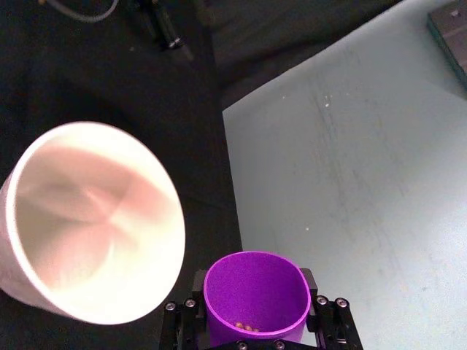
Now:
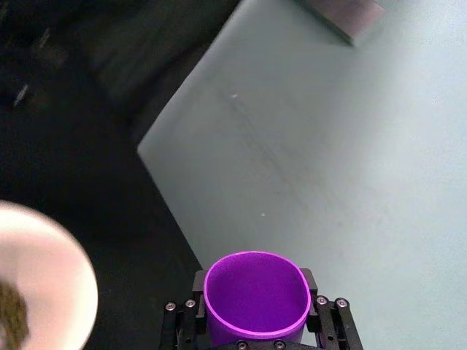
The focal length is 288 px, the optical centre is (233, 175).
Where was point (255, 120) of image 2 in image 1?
[338, 137]
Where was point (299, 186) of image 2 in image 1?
[355, 217]
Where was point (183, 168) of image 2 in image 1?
[248, 153]
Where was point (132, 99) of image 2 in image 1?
[229, 70]
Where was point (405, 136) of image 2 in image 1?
out of view
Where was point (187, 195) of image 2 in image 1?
[241, 178]
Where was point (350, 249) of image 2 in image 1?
[380, 300]
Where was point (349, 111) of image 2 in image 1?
[440, 167]
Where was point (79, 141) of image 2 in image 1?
[184, 95]
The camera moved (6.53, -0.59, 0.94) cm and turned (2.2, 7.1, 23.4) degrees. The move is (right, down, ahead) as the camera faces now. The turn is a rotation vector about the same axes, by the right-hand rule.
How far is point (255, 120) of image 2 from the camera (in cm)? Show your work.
Match in image 1: (338, 137)
Lens distortion: small
Without the rotation = (338, 137) rotated by (-2.2, -7.1, -23.4) degrees = (279, 119)
Parallax in x = 279 - 255 = 24 px
Pixels from centre = 279 - 233 = 46 px
Depth = (focal length * move right - pixels from centre * move ahead) / parallax = (288 * 6.53 - 46 * 0.94) / 24 = (1880.64 - 43.24) / 24 = 1837.4 / 24 = 76.6 cm
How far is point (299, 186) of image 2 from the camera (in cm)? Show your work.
Match in image 1: (355, 217)
Lens distortion: small
Without the rotation = (355, 217) rotated by (-2.2, -7.1, -23.4) degrees = (324, 183)
Parallax in x = 324 - 299 = 25 px
Pixels from centre = 324 - 233 = 91 px
Depth = (focal length * move right - pixels from centre * move ahead) / parallax = (288 * 6.53 - 91 * 0.94) / 25 = (1880.64 - 85.54) / 25 = 1795.1 / 25 = 71.8 cm
